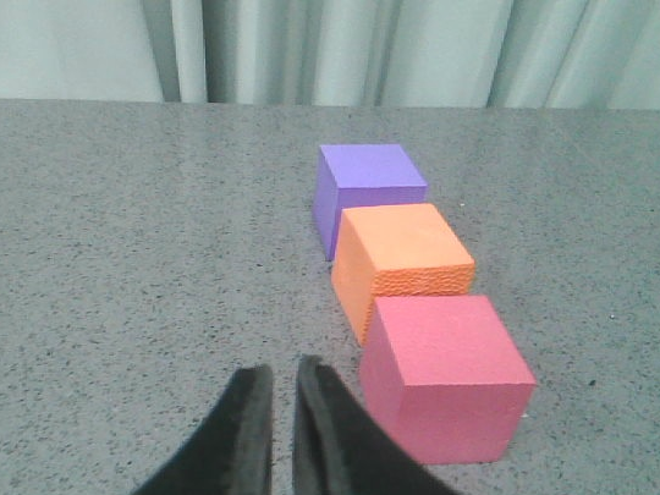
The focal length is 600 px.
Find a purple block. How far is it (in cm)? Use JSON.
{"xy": [368, 188], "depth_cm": 38.8}
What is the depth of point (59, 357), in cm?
33.2
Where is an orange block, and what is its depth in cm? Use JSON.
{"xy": [399, 262], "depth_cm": 32.2}
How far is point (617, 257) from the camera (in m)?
0.446
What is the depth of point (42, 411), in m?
0.303
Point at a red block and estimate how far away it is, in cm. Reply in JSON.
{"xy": [444, 373], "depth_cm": 26.0}
